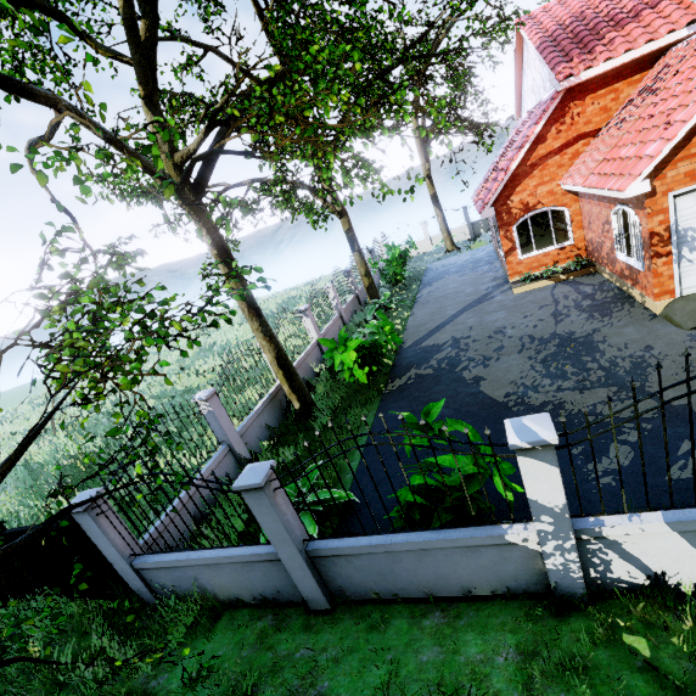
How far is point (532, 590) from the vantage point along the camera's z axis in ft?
14.7

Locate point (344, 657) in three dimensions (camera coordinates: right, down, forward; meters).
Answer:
(-0.04, 3.81, 4.61)

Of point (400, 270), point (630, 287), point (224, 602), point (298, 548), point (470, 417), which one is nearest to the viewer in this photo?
point (298, 548)

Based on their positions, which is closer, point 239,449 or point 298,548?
point 298,548

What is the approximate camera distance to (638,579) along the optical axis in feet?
13.3

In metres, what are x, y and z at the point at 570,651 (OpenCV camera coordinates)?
(2.29, 3.14, 3.80)

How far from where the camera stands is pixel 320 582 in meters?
5.32

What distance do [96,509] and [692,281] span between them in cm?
1354

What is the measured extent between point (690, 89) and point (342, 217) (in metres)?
12.8

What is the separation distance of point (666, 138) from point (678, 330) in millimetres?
4190

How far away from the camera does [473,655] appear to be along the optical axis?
4.10 metres

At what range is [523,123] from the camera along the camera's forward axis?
17.9 metres

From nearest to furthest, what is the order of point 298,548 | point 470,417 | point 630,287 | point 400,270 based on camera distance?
point 298,548, point 470,417, point 630,287, point 400,270

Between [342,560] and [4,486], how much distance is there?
628 inches

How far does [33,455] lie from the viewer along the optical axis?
16928mm

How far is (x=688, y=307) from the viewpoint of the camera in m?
9.08

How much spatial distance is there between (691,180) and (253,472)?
11.0m

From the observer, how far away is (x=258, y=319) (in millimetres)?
10495

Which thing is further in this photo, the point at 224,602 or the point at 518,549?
the point at 224,602

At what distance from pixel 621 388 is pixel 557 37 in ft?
45.1

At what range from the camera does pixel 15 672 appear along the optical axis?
6.34 m

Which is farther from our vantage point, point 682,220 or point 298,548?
point 682,220

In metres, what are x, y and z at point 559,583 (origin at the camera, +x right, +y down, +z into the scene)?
(2.38, 2.66, 4.18)
